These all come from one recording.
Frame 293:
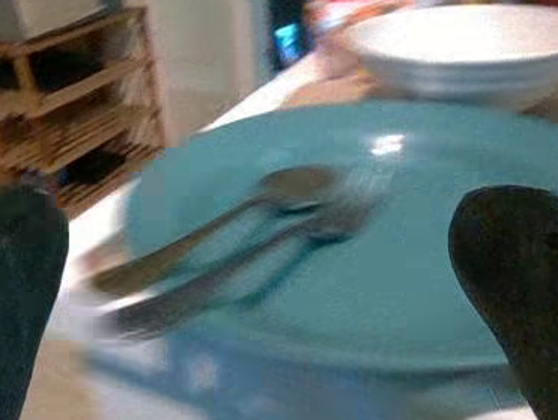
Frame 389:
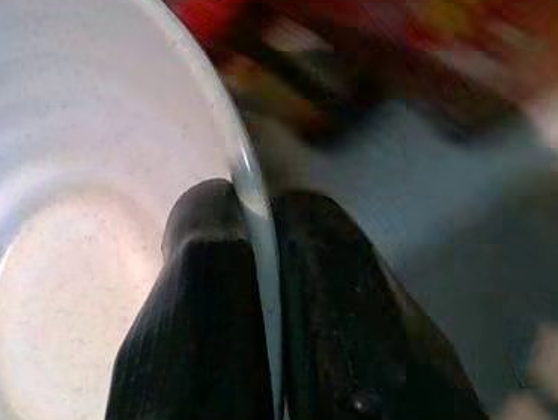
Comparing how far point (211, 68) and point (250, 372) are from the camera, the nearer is point (250, 372).
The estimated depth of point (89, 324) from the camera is 0.14 m.
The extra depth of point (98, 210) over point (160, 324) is 0.08 m.
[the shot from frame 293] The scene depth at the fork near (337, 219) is 0.29 m.
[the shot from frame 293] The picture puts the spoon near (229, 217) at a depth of 0.27 m.
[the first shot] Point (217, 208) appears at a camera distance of 0.31 m.
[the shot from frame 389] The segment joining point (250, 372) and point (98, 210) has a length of 0.09 m.
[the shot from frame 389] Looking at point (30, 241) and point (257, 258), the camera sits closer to point (257, 258).
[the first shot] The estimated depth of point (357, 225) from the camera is 0.29 m.
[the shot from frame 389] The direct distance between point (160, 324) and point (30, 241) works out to 0.10 m.
